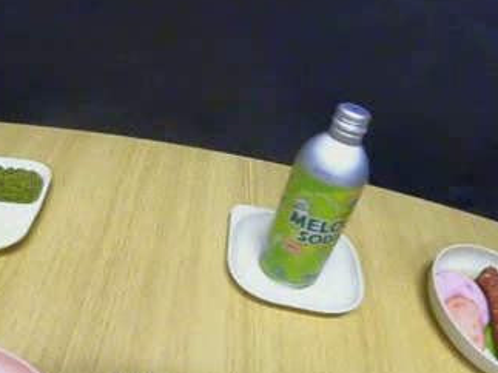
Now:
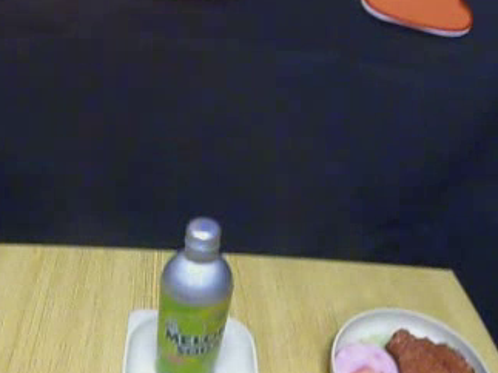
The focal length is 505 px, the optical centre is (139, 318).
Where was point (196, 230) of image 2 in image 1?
[347, 110]
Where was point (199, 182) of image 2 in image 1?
[297, 104]
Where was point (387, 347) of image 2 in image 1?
[478, 281]
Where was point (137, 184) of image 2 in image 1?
[237, 97]
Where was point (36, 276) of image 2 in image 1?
[129, 167]
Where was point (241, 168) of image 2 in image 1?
[343, 97]
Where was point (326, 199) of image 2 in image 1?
[417, 141]
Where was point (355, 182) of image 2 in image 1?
[447, 130]
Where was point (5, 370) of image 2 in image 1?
[97, 248]
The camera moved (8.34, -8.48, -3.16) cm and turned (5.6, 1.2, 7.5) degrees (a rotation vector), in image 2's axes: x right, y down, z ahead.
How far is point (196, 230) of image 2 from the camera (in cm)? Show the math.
Same point in image 1: (347, 110)
Lens distortion: too large to triangulate
Depth by eye ≈ 37.3 cm
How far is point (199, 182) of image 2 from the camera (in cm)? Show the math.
Same point in image 1: (297, 104)
Lens distortion: too large to triangulate
Depth by eye ≈ 69.2 cm
